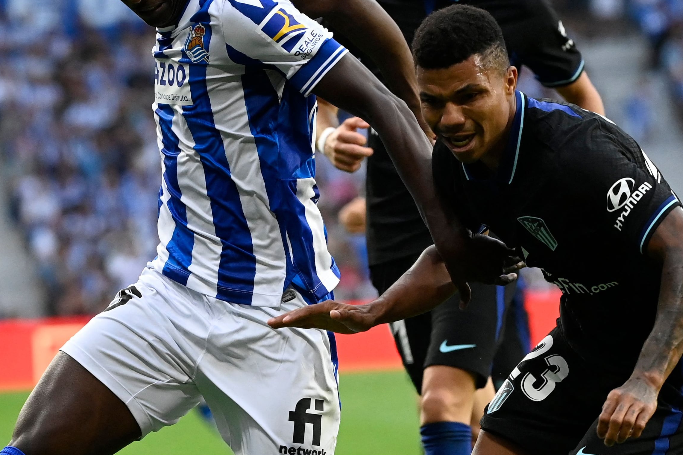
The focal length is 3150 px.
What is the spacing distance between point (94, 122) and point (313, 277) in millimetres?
47740

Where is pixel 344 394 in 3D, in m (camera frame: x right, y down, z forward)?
(0.04, 2.04, 38.50)

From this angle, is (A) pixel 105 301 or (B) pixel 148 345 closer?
(B) pixel 148 345

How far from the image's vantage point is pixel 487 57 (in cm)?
836

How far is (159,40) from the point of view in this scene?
30.3 ft

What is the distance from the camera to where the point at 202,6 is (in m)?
9.04

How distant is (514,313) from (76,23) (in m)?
49.7

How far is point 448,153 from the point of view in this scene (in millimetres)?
8890

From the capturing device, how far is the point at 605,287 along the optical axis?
8708mm

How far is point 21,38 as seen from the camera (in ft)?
199

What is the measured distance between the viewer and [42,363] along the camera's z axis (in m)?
42.8

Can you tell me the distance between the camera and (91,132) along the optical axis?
56.4m

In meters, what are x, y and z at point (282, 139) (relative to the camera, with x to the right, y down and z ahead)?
(-0.17, -0.26, 9.19)

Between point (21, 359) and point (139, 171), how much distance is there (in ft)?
40.9

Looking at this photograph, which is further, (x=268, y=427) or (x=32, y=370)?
(x=32, y=370)

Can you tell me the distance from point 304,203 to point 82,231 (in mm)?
43338

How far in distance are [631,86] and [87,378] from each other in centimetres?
5343

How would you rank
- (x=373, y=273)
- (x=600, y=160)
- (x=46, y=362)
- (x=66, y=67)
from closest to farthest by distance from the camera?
(x=600, y=160), (x=373, y=273), (x=46, y=362), (x=66, y=67)

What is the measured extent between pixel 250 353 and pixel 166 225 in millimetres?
615

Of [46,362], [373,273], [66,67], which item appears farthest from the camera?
[66,67]

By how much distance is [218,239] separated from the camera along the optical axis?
9.24 metres

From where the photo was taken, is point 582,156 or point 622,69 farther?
point 622,69

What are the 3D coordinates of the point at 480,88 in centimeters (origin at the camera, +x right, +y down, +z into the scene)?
(37, -37, 835)
